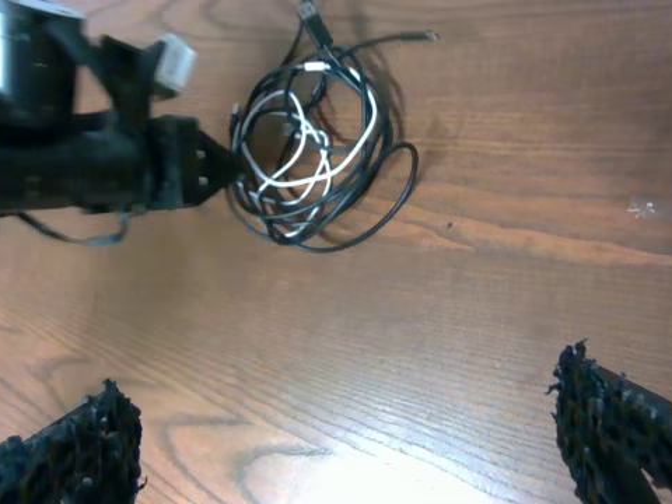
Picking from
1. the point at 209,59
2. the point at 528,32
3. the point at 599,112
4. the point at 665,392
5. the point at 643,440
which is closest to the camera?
the point at 643,440

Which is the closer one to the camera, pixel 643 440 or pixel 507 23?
pixel 643 440

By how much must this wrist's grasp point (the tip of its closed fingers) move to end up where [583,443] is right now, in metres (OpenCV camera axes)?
(0.045, -0.001, -0.015)

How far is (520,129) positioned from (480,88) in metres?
0.05

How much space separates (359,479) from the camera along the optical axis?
35.3cm

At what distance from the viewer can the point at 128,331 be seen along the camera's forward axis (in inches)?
19.29

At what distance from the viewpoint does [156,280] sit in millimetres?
487

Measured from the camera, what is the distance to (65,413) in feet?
1.67

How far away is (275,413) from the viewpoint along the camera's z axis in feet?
1.30

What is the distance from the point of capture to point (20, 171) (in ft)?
0.85

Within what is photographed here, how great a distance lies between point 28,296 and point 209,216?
0.993 ft

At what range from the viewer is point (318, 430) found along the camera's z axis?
0.38 meters

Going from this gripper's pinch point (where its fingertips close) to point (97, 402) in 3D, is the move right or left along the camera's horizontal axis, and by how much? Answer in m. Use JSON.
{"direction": "left", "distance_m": 0.044}

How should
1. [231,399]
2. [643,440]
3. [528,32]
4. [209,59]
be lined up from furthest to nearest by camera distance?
1. [209,59]
2. [231,399]
3. [528,32]
4. [643,440]

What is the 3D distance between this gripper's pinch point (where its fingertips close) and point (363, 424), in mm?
285

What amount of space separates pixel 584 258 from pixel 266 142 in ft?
0.99

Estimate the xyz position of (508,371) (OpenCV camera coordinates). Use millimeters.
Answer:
(122, 84, 322)

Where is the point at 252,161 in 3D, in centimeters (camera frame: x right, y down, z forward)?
(-8.1, -8.7, 43.8)

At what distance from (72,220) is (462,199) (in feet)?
1.59

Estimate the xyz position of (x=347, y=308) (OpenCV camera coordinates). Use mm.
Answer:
(10, 48, 385)

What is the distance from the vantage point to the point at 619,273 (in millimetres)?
305

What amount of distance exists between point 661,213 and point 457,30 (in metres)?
0.22

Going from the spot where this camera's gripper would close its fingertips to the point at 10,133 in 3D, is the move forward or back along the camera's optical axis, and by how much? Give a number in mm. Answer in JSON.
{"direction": "forward", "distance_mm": 160}

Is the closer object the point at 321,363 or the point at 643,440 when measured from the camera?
the point at 643,440

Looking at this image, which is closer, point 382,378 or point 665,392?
point 665,392

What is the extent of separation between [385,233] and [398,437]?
16.1cm

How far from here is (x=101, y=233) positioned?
1.776 ft
